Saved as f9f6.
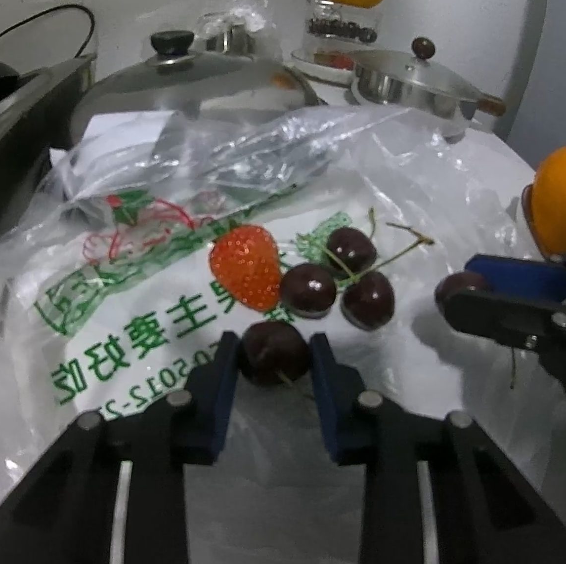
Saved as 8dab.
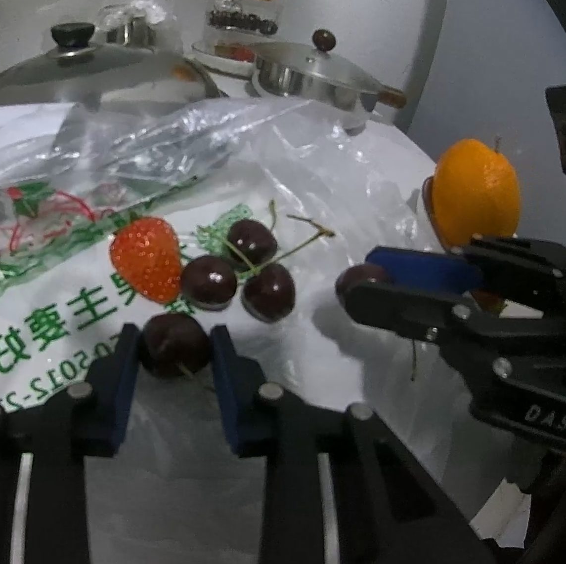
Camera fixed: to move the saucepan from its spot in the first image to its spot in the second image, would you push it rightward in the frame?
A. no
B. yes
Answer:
A
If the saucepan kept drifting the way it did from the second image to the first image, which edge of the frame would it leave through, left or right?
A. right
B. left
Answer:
A
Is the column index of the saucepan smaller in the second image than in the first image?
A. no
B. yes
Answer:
B
